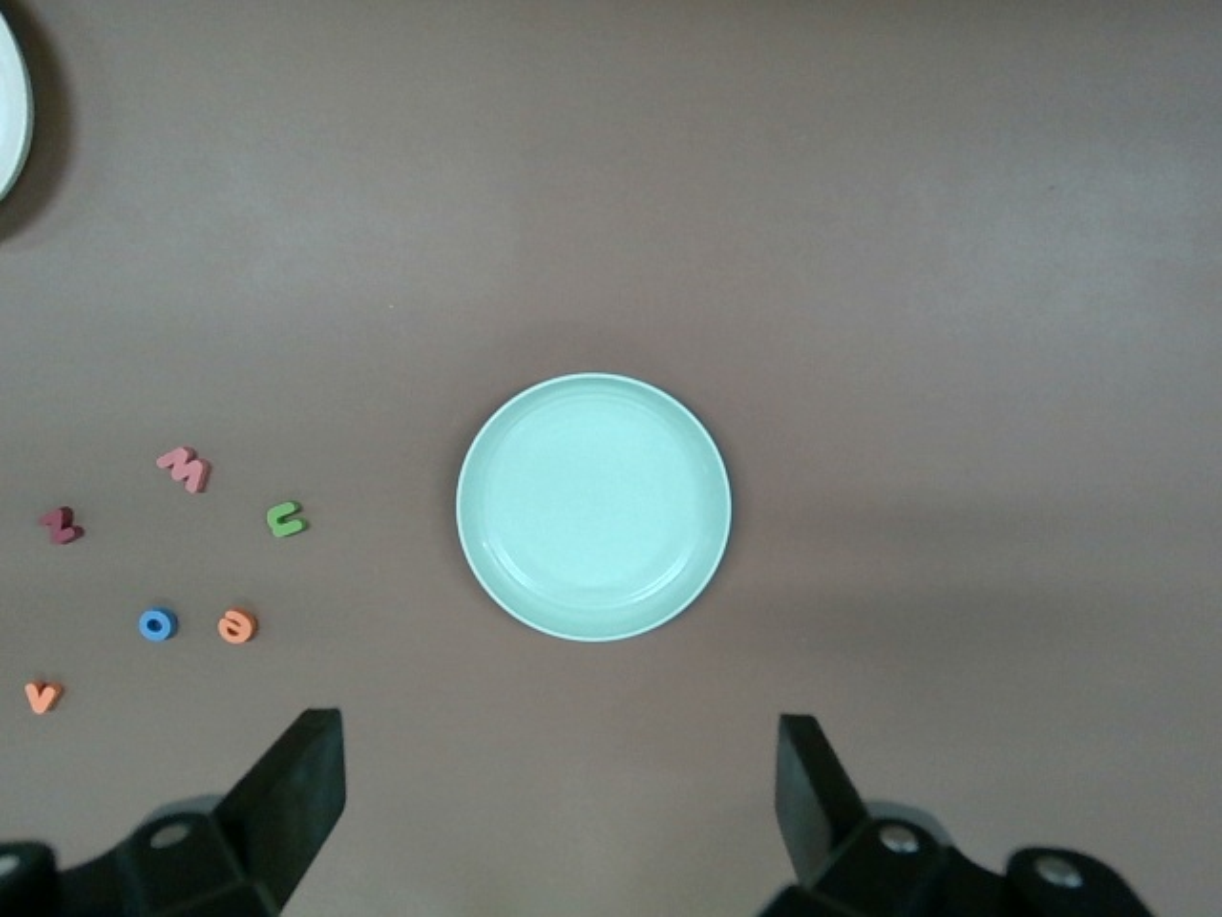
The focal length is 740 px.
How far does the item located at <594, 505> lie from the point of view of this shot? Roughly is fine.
556 millimetres
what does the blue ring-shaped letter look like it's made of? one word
Foam
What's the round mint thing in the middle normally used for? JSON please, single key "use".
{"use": "serving food"}
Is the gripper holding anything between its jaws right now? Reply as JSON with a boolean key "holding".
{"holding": false}
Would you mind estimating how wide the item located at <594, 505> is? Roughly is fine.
201 millimetres
